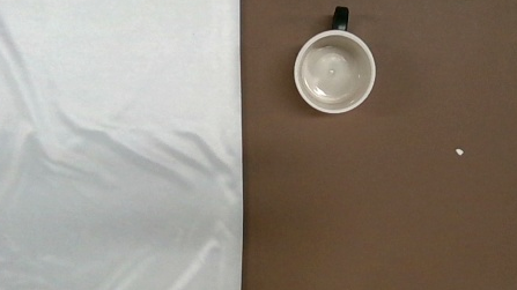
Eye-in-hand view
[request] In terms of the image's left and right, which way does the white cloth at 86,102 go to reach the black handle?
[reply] Right
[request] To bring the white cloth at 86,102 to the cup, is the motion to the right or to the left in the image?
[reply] Right
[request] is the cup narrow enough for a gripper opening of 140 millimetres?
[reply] Yes
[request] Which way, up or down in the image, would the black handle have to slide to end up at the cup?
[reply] Down
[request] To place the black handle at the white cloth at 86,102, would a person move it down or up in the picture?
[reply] Down
